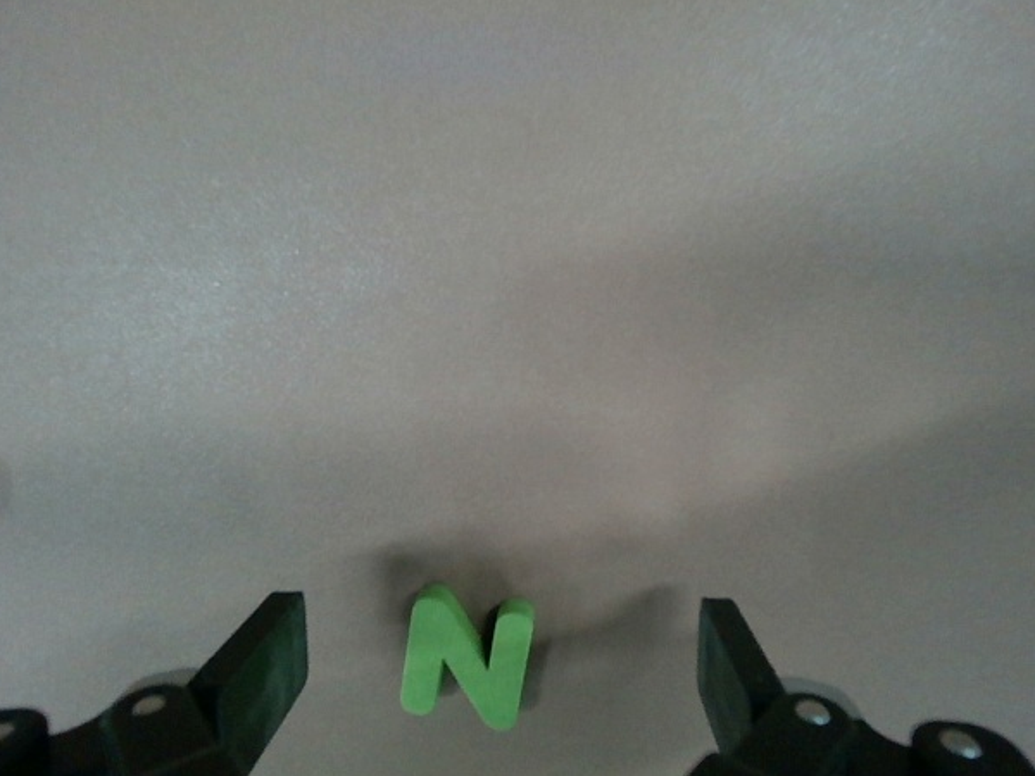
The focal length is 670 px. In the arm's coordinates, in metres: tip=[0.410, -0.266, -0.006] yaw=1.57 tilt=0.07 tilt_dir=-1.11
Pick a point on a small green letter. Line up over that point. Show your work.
Small green letter: at (442, 632)
Spot straight below the gripper: (503, 629)
Offset right in the picture ≈ -0.013 m
Offset up in the picture ≈ 0.002 m
Picture right, in the arm's axes = (cos(yaw), sin(yaw)) = (cos(1.57), sin(1.57)) = (0.001, 1.000)
Picture up, in the arm's axes = (-sin(yaw), cos(yaw)) = (-1.000, 0.001)
Move = offset right × picture right + offset up × picture up = -0.013 × (0.001, 1.000) + 0.002 × (-1.000, 0.001) = (-0.002, -0.013) m
New position = tip + move = (0.410, -0.266) + (-0.002, -0.013) = (0.408, -0.279) m
Distance to move = √((-0.002)² + (-0.013)²) = 0.013 m
Lined up already (within 0.02 m)? 0.013 < 0.02, so yes
